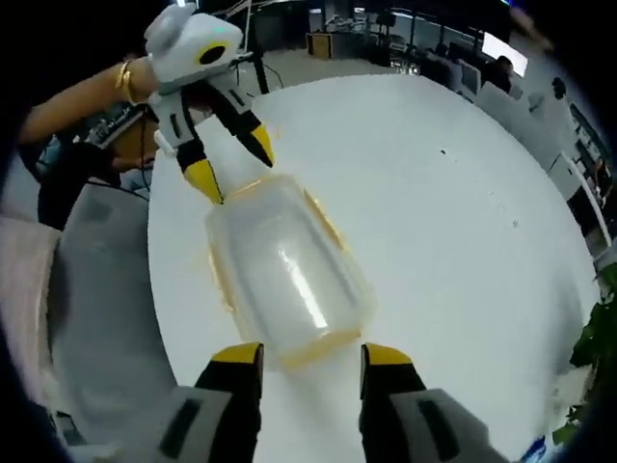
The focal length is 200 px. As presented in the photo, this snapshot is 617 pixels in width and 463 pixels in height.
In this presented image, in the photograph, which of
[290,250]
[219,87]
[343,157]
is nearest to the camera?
[219,87]

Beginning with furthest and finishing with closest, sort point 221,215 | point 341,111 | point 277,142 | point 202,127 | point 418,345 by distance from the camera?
1. point 202,127
2. point 341,111
3. point 277,142
4. point 221,215
5. point 418,345

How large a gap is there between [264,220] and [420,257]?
0.21 metres

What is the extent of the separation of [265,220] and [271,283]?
8.9cm

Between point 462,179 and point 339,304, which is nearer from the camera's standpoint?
point 339,304

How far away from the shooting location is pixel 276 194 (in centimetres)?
29.1

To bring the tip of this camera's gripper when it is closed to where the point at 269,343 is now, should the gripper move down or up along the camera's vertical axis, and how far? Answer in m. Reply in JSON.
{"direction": "down", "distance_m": 0.049}

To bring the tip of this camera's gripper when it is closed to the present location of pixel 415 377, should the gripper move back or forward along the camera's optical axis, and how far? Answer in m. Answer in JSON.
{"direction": "back", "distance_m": 0.058}

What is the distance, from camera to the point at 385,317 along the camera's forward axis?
0.667 ft

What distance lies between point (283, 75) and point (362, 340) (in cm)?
326.4

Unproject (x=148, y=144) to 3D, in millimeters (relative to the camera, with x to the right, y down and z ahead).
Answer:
(-1311, -848, 1106)

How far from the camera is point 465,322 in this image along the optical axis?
18.5cm

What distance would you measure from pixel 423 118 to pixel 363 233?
1.366 ft

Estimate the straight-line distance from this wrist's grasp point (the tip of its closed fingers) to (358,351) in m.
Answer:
0.09

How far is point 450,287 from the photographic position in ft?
0.68

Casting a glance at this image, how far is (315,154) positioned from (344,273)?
215 millimetres

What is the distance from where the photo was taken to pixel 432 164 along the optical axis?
11.92 inches

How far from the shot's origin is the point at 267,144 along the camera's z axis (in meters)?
0.20

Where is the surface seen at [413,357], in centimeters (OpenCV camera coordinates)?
(11.4, 12.1, 17.9)

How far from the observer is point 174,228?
0.938 ft

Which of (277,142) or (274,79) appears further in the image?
(274,79)

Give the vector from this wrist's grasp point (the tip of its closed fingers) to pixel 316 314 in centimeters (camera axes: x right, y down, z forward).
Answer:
(-0.3, 1.8, 8.5)

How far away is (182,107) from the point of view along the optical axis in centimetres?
12.9

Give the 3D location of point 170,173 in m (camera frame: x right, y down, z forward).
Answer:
(-0.317, -0.171, 0.361)

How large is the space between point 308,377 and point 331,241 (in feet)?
0.53

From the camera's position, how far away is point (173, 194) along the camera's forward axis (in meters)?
0.33

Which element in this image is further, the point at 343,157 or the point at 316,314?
the point at 343,157
